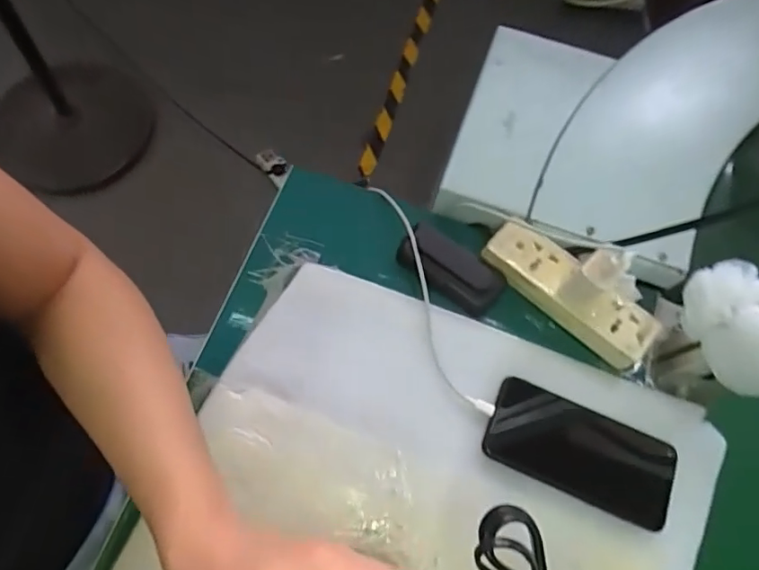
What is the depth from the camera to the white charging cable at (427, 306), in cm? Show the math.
Opposite edges: (372, 186), (475, 409)
True size parallel to the image plane ≈ 23.8 cm
Apparent size = √((475 − 372)² + (409 − 186)²) = 246 px
Focal length ≈ 530 px
Depth = focal length × true size ÷ apparent size = 530 × 23.8 ÷ 246 = 51.3 cm
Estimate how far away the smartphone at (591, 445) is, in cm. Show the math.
Opposite edges: (490, 417), (670, 496)
True size parallel to the image plane ≈ 16.8 cm
Apparent size = √((670 − 490)² + (496 − 417)²) = 197 px
Depth = focal length × true size ÷ apparent size = 530 × 16.8 ÷ 197 = 45.2 cm
